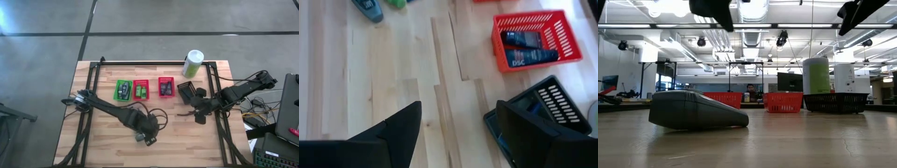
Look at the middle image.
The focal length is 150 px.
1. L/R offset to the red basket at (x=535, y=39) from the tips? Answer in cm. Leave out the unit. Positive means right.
+18.0
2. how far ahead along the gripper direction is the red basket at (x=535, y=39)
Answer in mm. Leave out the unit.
248
